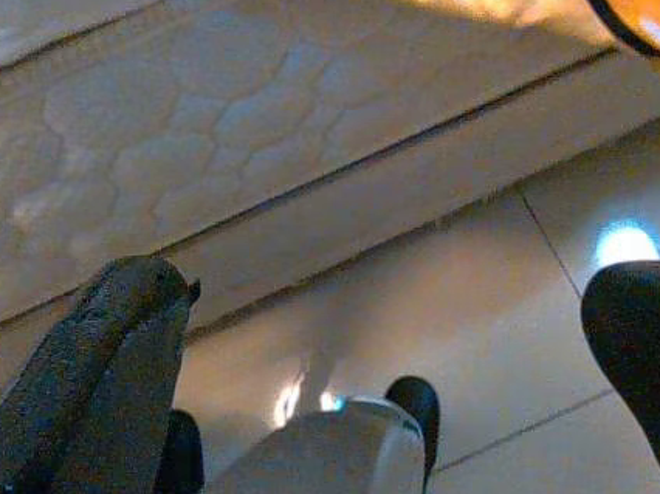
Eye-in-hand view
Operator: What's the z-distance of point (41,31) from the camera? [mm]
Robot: 271 millimeters
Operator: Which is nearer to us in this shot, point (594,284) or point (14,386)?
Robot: Point (14,386)
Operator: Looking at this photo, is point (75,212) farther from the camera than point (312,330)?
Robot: No
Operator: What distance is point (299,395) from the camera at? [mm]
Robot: 692 millimeters
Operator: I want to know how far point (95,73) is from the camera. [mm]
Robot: 300 millimeters
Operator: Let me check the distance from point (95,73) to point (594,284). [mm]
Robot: 268 millimeters
